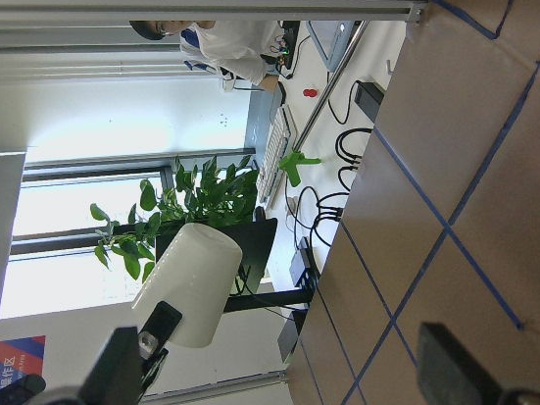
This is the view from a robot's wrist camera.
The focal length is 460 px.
The cup near [192, 283] sits 0.206 meters from the gripper's fingertips.
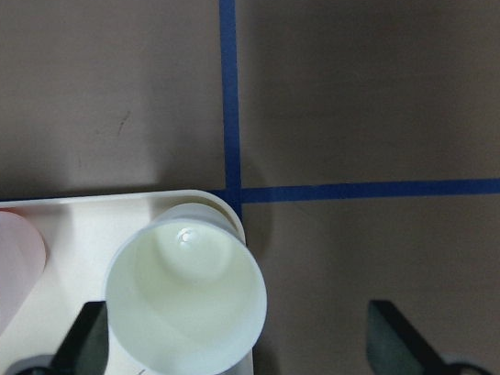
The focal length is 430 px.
The pale green cup near [187, 303] sits 0.115 meters from the gripper's fingertips.
